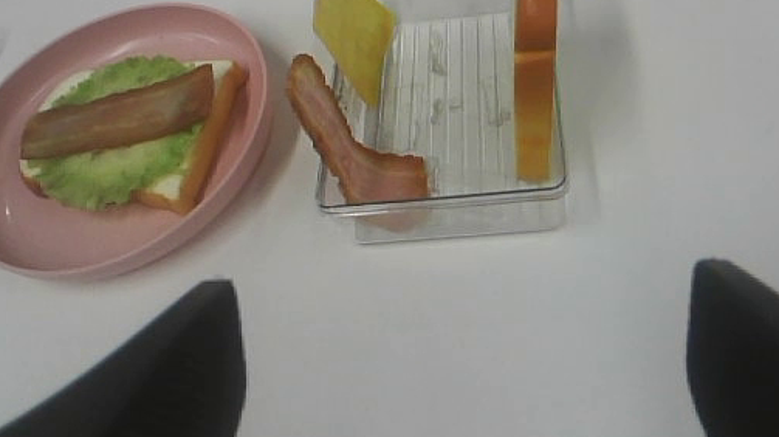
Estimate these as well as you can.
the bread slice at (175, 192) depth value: 456 millimetres
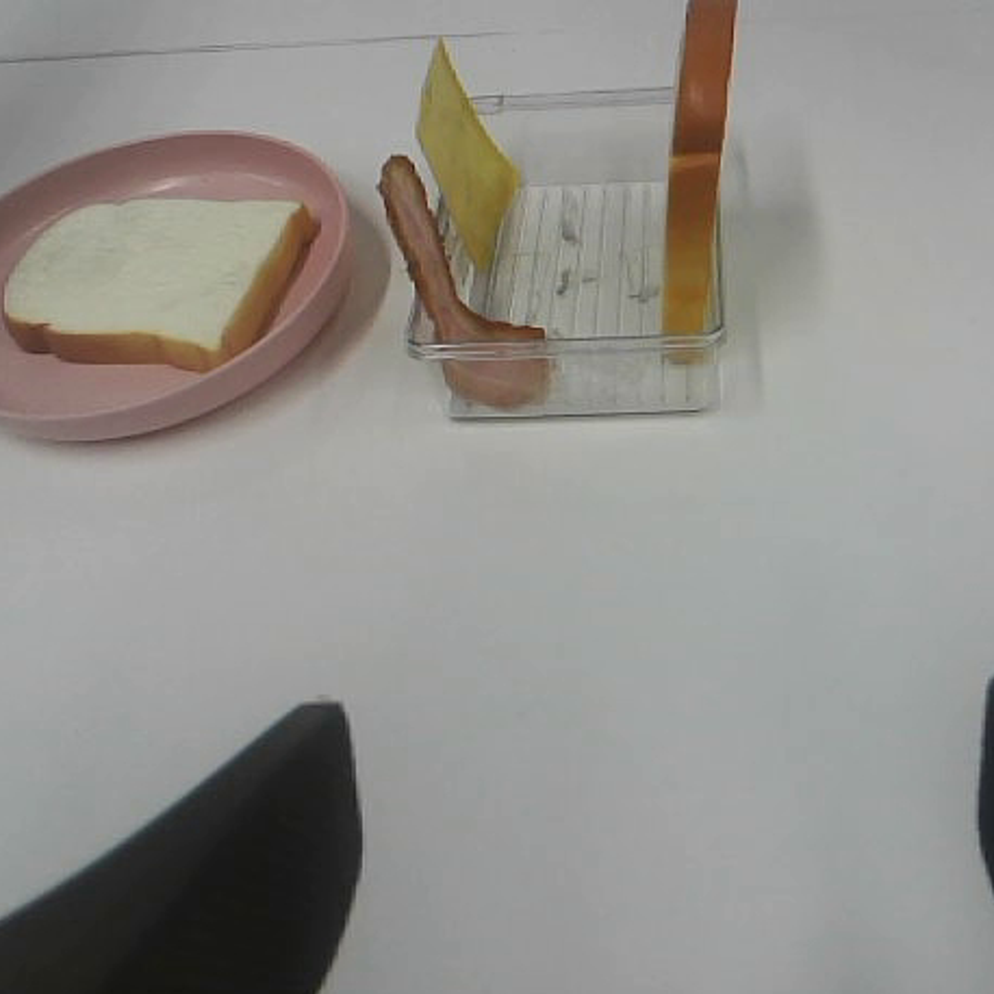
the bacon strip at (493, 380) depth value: 464 millimetres
